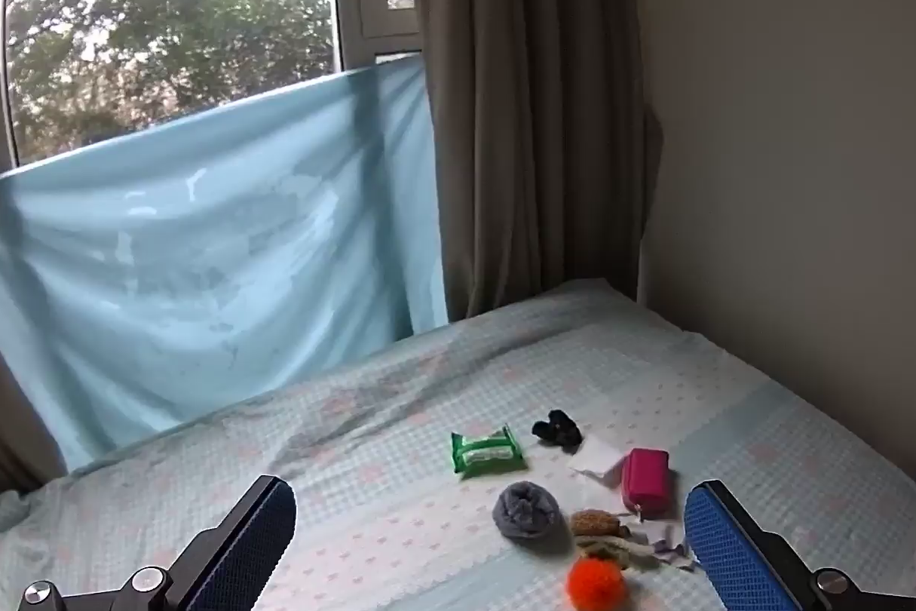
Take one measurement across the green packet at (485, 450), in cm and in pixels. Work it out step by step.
Physical size ~ 10.7 cm
Opposite edges: (451, 456), (518, 446)
Apparent size = sqrt((518 - 451)**2 + (456 - 446)**2) = 68 px
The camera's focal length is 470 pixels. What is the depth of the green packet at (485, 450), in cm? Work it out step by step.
Distance = focal length * physical size / apparent size = 470 * 10.7 / 68 = 74.0 cm
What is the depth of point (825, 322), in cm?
79.6
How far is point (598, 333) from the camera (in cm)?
100.8
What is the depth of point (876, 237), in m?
0.631
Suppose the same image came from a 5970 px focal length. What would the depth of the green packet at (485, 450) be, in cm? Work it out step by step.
Distance = focal length * physical size / apparent size = 5970 * 10.7 / 68 = 939.4 cm
